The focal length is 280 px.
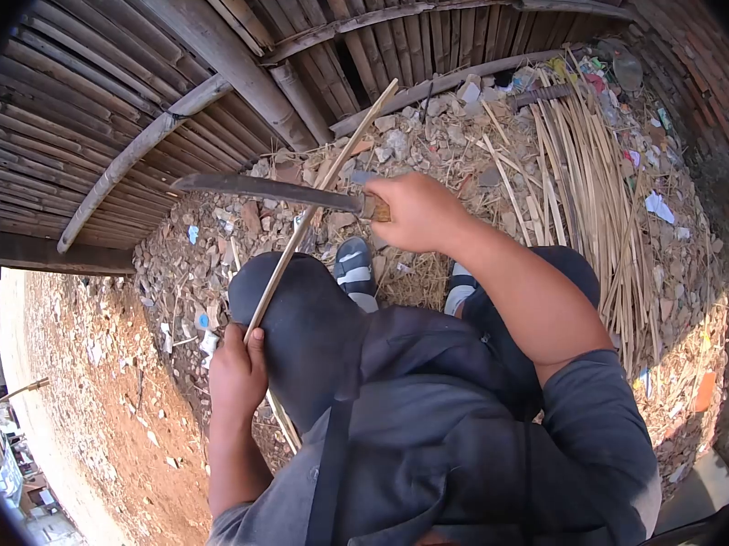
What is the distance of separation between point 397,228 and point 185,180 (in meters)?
0.24

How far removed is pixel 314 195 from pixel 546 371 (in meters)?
0.35

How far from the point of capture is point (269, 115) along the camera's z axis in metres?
0.57

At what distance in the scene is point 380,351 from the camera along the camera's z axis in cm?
32.4

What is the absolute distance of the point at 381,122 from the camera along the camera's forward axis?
0.72m

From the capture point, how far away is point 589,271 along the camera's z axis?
0.31m

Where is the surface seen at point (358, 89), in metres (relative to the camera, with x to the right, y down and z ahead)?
(-0.018, -0.508, 0.656)

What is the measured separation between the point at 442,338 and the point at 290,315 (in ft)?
0.68

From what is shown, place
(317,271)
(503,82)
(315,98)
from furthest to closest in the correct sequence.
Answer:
1. (503,82)
2. (315,98)
3. (317,271)

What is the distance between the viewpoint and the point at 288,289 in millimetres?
383

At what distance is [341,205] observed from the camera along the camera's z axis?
0.990 feet

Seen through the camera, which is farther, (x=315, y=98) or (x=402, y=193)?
(x=315, y=98)

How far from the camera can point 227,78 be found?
42.8 cm

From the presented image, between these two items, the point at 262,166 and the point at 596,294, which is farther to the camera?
the point at 262,166

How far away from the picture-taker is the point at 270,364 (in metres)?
0.40

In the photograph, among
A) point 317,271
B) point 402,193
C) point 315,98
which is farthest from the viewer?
point 315,98

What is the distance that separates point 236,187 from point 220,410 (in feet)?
0.86

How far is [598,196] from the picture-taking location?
1.924 ft

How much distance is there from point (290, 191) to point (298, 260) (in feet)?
0.45

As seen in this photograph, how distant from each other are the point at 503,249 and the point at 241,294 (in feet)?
1.12

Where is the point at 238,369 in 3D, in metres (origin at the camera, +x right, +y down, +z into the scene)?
(-0.154, 0.117, 0.303)

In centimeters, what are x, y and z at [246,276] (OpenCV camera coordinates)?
(-17.0, 0.6, 37.9)
